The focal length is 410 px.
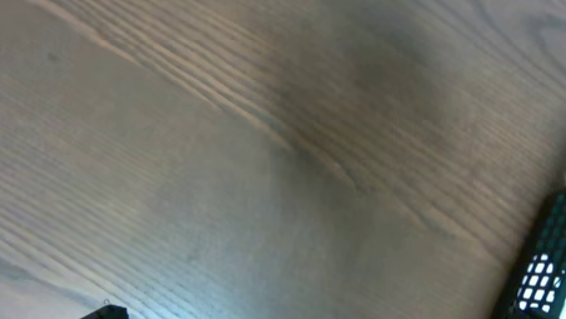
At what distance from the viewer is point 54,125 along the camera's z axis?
35.5 centimetres

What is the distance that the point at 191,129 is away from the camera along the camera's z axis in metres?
0.363

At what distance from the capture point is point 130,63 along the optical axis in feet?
1.219

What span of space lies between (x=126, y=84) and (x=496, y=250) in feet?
1.201

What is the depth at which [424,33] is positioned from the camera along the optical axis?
0.400m

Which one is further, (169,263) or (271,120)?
(271,120)

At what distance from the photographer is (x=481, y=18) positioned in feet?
1.341

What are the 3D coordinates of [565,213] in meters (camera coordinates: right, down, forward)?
(0.253, 0.048, 0.340)

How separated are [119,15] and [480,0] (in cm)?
35.2

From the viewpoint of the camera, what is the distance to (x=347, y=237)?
352mm

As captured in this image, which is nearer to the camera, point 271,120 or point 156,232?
point 156,232

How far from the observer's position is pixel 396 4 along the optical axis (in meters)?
0.404

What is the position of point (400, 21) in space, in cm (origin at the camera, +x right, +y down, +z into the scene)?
(11.6, -13.5, 40.0)

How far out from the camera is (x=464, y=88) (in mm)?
391

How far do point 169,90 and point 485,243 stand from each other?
31.9cm

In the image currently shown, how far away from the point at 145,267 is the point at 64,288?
6.3cm

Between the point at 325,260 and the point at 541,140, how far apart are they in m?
0.249

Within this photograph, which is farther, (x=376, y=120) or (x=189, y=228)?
(x=376, y=120)

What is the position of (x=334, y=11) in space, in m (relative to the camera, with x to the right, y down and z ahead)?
(0.050, -0.141, 0.397)

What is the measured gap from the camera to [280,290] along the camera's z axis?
0.339 m

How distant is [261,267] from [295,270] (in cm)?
2.9
